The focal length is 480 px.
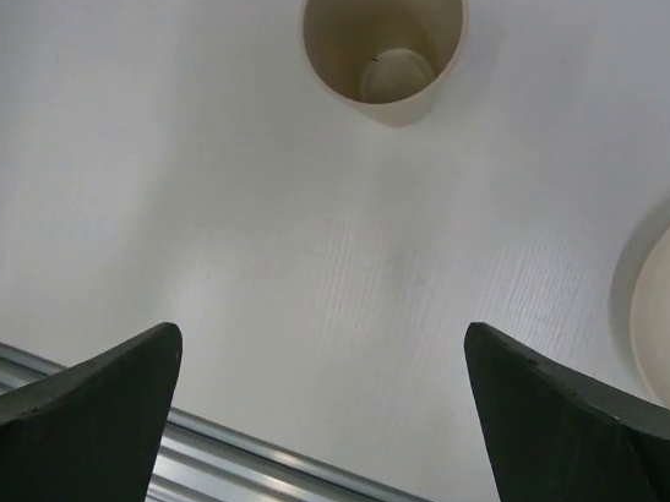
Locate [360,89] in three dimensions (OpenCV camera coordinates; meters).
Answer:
(0.020, -0.123, 0.369)

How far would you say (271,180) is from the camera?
1.297ft

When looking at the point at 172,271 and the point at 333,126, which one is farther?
the point at 172,271

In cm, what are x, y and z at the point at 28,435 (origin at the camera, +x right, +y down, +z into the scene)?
(-4.7, 2.9, 7.3)

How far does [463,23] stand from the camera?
241 millimetres

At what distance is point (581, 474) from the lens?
81 mm

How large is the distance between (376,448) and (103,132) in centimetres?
36.1

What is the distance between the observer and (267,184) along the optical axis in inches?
15.60

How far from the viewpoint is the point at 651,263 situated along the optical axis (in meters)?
0.330

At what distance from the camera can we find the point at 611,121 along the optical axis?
0.343m

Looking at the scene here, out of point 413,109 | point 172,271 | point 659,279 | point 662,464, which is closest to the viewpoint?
point 662,464

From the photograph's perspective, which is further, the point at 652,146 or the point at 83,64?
the point at 83,64

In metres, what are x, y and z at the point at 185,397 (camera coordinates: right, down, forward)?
(-0.134, 0.132, 0.426)

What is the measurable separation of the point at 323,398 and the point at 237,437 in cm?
9.0

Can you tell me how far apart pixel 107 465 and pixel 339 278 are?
11.71 inches

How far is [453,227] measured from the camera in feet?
1.212

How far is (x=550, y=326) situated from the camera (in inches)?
14.21

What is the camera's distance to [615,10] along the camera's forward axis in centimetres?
33.8

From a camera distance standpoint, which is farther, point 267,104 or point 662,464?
point 267,104

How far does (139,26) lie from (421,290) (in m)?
0.325

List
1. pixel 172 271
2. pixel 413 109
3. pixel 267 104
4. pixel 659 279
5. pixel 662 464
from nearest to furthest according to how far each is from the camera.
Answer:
pixel 662 464
pixel 413 109
pixel 659 279
pixel 267 104
pixel 172 271

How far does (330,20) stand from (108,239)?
0.280 metres

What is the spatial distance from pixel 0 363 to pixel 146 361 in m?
0.452
